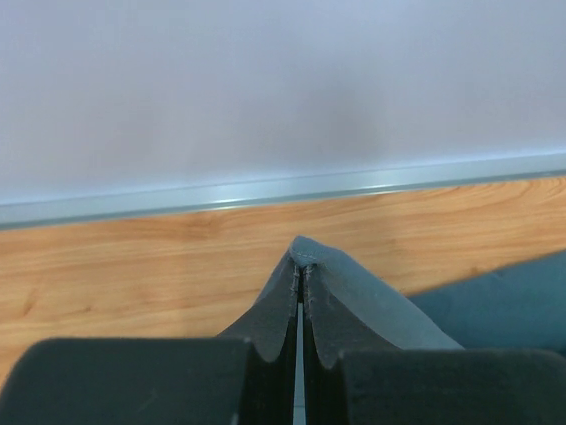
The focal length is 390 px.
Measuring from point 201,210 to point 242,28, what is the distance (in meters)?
0.222

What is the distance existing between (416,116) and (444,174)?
4.62 inches

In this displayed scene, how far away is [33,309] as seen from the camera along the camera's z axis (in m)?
0.398

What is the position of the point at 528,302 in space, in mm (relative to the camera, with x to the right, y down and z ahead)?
(251, 92, 381)

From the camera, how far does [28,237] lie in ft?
1.396

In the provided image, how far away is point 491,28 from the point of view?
268mm

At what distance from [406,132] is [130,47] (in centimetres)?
25.1

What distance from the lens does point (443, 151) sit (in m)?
0.421

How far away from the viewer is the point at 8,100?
0.300m

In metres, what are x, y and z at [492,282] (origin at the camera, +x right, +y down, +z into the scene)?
(0.218, 0.073, 0.391)

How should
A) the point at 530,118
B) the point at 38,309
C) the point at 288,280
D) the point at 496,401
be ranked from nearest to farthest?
the point at 496,401 → the point at 288,280 → the point at 530,118 → the point at 38,309

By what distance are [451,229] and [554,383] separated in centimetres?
42.1

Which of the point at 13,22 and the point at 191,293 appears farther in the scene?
the point at 191,293

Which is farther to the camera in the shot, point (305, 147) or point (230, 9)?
point (305, 147)

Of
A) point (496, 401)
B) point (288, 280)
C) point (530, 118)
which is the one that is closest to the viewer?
point (496, 401)

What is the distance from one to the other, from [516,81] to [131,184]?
38.6cm

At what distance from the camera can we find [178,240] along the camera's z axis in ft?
1.382

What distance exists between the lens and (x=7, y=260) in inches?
16.42

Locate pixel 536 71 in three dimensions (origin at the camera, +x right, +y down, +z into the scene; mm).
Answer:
(207, -116, 308)

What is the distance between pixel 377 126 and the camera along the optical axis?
0.364 m

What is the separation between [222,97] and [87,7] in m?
0.108

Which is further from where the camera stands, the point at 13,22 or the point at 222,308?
the point at 222,308

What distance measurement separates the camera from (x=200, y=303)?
1.298 ft
